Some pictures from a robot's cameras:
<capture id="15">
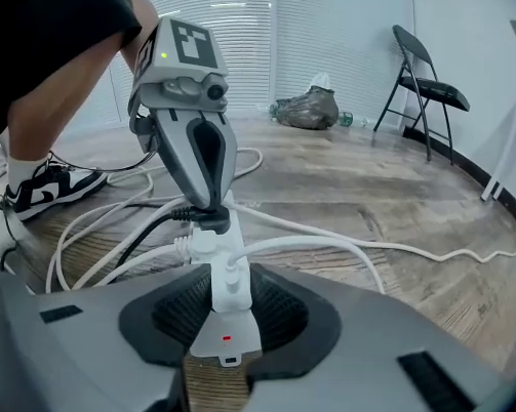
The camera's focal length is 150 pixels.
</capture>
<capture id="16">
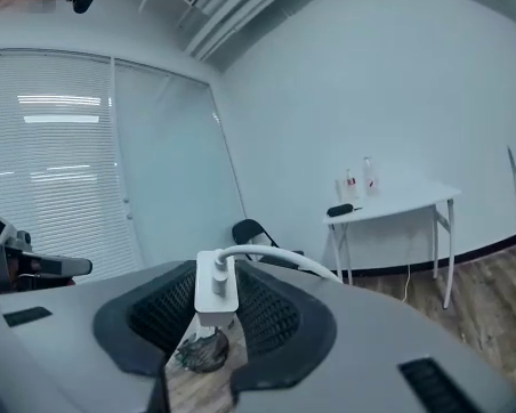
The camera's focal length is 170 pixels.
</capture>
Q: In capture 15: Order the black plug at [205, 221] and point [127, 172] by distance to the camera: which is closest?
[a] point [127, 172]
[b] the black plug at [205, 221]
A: [b] the black plug at [205, 221]
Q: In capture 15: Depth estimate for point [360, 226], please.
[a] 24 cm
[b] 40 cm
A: [a] 24 cm
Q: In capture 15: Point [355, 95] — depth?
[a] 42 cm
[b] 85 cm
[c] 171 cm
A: [b] 85 cm
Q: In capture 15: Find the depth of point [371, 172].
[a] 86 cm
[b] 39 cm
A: [b] 39 cm
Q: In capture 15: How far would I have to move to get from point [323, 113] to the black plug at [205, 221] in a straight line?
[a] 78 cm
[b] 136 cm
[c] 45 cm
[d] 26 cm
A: [a] 78 cm
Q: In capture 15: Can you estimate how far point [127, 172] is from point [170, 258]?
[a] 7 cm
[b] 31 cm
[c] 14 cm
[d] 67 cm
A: [b] 31 cm
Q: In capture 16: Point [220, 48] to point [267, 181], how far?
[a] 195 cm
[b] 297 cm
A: [a] 195 cm
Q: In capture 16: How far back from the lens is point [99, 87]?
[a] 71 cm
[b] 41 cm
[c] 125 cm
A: [a] 71 cm
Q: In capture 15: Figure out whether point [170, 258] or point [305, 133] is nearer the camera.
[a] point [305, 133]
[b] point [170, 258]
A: [b] point [170, 258]
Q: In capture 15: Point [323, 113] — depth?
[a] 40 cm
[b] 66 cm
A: [b] 66 cm
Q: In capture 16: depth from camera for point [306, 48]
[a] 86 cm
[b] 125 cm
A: [b] 125 cm
